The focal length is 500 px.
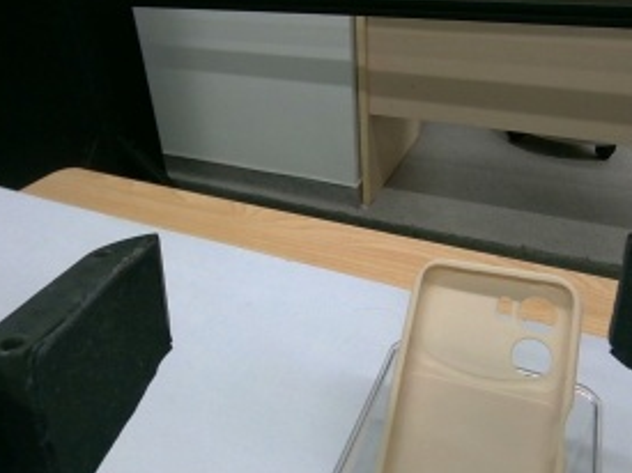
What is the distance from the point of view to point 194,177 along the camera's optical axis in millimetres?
1890

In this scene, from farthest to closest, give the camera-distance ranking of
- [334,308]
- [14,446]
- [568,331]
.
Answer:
1. [334,308]
2. [568,331]
3. [14,446]

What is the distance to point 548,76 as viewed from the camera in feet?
3.947

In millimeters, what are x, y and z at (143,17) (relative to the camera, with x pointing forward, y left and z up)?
(1639, 560, 718)

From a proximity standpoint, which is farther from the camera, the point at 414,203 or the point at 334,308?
the point at 414,203

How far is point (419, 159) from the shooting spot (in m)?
1.923

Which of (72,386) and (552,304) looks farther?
(552,304)

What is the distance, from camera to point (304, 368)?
1.117 ft

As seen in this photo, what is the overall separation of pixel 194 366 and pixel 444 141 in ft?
6.132

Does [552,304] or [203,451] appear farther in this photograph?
[203,451]

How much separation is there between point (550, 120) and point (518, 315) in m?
1.197

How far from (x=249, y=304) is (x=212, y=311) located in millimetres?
29

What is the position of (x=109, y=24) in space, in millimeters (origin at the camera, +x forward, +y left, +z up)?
(1382, 565, 584)

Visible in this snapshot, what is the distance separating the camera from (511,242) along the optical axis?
57.16 inches

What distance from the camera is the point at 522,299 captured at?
0.799ft

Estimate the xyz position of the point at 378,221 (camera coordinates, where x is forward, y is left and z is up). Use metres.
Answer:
(1.600, -0.202, 0.049)

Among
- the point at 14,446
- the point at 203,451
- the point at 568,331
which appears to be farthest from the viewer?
the point at 203,451

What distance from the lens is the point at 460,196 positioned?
5.513 feet

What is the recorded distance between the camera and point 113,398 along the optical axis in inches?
3.07

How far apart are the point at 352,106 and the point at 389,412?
1.337 meters

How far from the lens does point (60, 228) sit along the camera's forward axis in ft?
1.703

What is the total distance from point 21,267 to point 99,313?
0.458m

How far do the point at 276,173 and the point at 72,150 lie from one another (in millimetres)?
643
